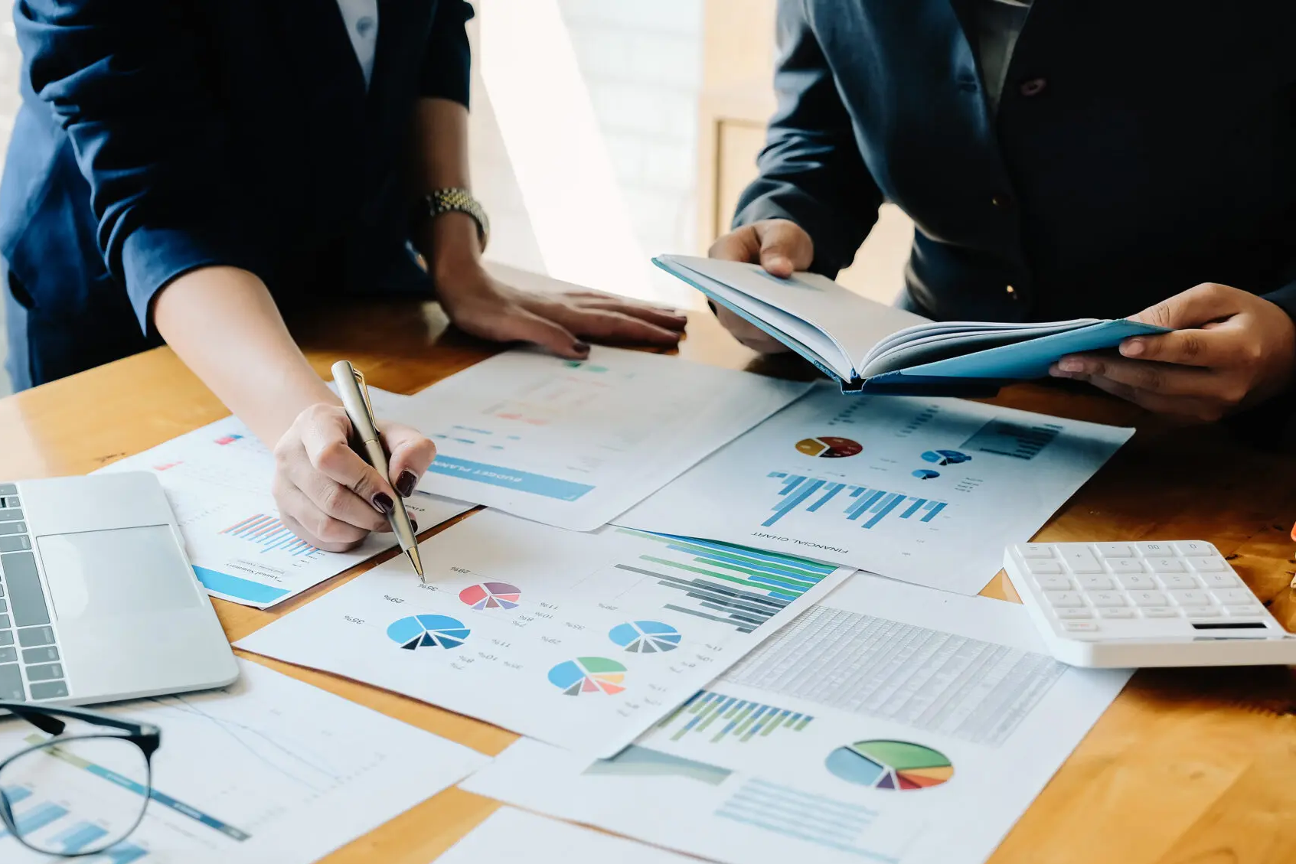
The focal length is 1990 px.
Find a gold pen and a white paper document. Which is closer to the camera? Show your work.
Gold pen: pixel (373, 451), depth ≈ 94.3 cm
White paper document: pixel (845, 751), depth ≈ 78.1 cm
Compare the depths: 78.1 < 94.3
Answer: white paper document
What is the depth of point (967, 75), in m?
1.15
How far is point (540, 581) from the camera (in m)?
0.91
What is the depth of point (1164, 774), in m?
0.78
